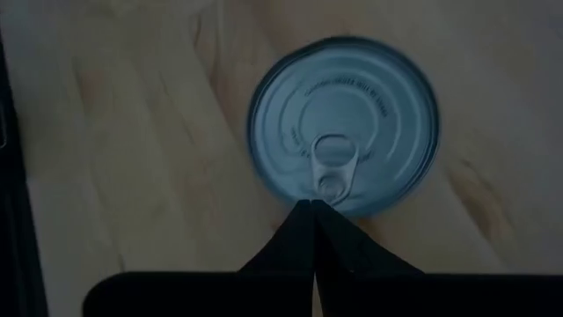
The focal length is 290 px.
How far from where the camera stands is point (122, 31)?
0.21 m

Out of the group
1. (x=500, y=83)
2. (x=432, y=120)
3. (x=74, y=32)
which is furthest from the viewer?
(x=74, y=32)

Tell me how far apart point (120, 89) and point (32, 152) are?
0.08 meters

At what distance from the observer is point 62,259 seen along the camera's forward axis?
0.18 metres

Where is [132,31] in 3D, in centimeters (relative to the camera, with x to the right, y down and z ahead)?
(-11.1, -9.5, 20.8)

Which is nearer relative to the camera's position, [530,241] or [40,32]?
[530,241]

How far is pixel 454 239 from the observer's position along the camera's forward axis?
0.13m

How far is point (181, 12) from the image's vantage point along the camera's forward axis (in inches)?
7.92

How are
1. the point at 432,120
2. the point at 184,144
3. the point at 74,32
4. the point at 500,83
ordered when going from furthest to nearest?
the point at 74,32 → the point at 184,144 → the point at 500,83 → the point at 432,120

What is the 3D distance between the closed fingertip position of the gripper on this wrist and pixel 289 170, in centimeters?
2.3

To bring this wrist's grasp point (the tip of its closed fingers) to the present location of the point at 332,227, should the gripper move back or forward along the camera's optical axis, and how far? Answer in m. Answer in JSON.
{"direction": "back", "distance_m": 0.030}

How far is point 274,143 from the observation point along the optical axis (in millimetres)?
131

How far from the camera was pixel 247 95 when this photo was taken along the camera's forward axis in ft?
0.57

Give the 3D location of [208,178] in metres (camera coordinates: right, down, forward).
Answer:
(-0.045, 0.010, 0.167)

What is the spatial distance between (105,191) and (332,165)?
0.15 metres

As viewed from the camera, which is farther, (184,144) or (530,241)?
(184,144)

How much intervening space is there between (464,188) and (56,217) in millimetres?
242

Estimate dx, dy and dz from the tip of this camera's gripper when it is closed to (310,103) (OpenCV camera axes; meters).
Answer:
(0.001, -0.045, 0.022)

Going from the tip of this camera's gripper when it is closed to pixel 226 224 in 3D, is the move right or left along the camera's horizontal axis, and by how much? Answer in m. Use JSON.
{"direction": "left", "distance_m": 0.042}

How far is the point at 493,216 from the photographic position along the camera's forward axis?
5.16 inches

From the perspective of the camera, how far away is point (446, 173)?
140mm

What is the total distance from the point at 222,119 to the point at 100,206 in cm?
9.6

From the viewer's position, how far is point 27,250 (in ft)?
0.60

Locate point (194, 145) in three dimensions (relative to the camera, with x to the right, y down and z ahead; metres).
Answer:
(-0.054, -0.009, 0.174)

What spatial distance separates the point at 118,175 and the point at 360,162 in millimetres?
151

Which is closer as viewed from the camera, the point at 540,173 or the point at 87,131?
the point at 540,173

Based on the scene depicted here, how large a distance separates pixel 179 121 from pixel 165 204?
53 millimetres
